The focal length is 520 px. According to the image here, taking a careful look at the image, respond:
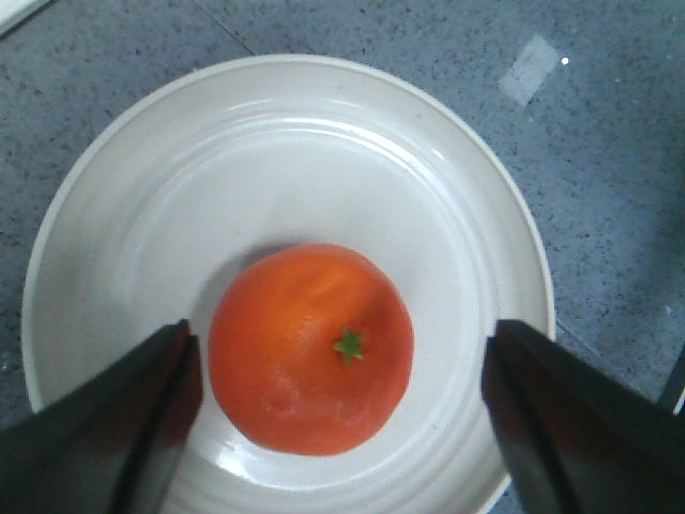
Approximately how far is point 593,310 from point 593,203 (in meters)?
0.054

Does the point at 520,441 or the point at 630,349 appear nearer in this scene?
the point at 520,441

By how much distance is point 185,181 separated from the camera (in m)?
0.213

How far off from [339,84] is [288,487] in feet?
0.528

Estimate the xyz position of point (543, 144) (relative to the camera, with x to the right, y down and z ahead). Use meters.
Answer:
(0.102, -0.046, 0.270)

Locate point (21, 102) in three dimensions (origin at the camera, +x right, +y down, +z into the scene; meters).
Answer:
(-0.122, -0.050, 0.201)

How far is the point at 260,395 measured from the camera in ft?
0.513

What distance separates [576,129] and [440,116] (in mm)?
97

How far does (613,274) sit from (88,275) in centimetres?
24.2

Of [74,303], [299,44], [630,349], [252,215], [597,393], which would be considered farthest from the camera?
[630,349]

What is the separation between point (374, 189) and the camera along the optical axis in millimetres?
236

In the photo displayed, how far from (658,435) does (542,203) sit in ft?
0.680

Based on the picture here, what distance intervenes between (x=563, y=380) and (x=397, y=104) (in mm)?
162

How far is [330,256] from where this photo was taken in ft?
0.569

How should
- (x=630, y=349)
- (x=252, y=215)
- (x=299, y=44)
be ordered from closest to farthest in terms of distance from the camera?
1. (x=252, y=215)
2. (x=299, y=44)
3. (x=630, y=349)

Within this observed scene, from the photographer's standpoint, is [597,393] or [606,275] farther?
[606,275]

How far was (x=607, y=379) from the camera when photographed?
0.273 feet

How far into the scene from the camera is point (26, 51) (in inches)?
8.05

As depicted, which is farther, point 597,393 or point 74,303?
point 74,303

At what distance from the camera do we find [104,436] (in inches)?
3.01

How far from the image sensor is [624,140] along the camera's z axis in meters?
0.286

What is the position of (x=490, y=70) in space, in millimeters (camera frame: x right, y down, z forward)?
(75, -83, 269)

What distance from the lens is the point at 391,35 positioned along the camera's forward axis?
0.838ft
